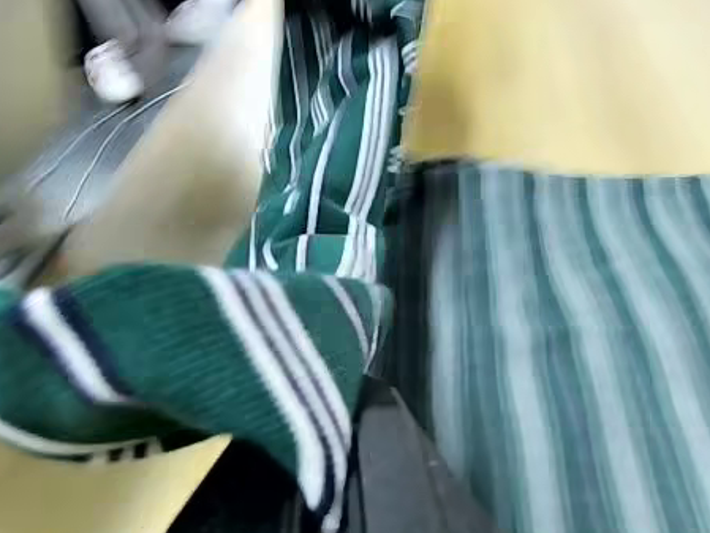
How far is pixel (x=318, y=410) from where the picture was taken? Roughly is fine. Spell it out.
Sixty-two millimetres
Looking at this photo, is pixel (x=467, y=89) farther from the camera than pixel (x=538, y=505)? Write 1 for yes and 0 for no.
1
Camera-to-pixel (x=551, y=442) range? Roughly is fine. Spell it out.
One hundred eighty-eight millimetres
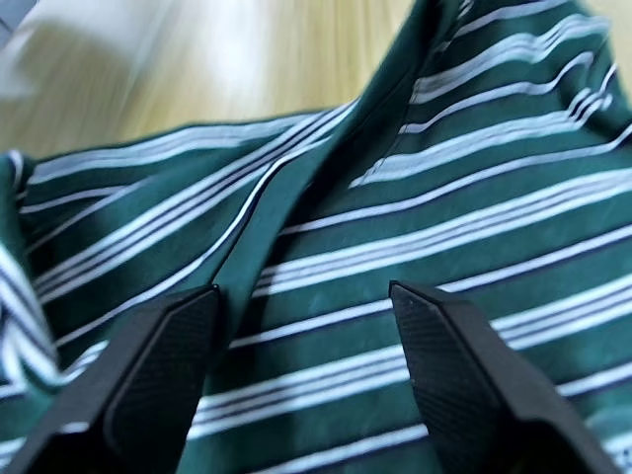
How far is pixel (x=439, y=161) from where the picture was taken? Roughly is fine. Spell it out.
One hundred thirty-six millimetres
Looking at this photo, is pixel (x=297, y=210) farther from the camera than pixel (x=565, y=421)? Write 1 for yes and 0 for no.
1
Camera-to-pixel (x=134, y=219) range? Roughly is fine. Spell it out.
One hundred twenty-five millimetres
